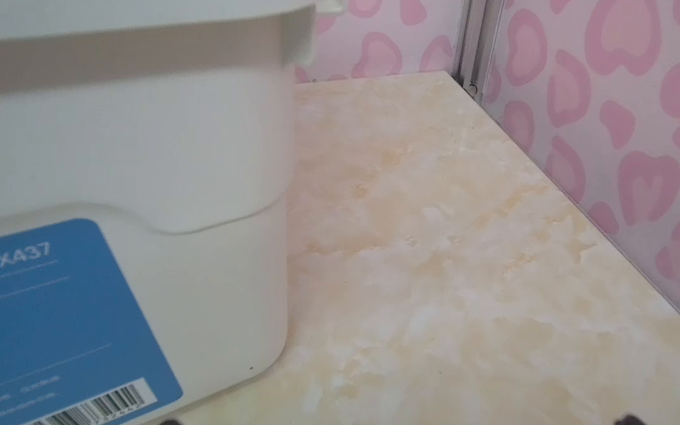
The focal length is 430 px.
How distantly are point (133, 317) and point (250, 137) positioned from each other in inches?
2.77

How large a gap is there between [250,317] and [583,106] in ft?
1.102

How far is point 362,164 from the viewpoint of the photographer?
331 mm

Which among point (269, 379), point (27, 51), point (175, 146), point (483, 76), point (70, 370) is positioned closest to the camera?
point (27, 51)

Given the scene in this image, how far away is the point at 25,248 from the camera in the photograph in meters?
0.116

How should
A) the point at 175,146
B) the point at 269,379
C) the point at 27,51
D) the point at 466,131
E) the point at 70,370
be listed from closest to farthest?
the point at 27,51 < the point at 175,146 < the point at 70,370 < the point at 269,379 < the point at 466,131

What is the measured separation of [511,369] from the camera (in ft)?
0.687

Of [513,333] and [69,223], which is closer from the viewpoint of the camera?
[69,223]

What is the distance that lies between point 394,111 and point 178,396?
0.285m

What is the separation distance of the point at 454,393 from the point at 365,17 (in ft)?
1.202

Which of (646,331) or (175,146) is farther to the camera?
(646,331)

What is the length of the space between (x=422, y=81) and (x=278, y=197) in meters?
0.341

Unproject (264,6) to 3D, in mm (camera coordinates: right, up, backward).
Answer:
(-14, 38, -86)

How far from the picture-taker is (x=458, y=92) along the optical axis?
0.423m

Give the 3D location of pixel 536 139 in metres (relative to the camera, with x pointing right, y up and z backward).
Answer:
(0.208, 0.071, -0.420)

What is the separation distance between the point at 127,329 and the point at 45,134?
73mm

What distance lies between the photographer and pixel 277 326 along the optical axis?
0.625 ft

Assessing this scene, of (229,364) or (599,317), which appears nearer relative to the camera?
(229,364)

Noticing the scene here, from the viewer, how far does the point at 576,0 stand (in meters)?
0.343

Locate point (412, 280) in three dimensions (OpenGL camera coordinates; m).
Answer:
(0.045, -0.038, -0.251)

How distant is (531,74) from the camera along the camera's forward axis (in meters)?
0.413

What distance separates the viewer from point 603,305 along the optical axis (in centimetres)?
23.4

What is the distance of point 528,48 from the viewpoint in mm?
409
